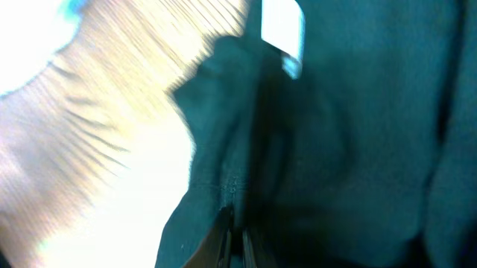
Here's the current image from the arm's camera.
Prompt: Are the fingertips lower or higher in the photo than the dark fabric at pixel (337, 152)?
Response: lower

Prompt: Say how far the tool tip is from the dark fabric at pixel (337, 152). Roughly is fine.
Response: 105 mm

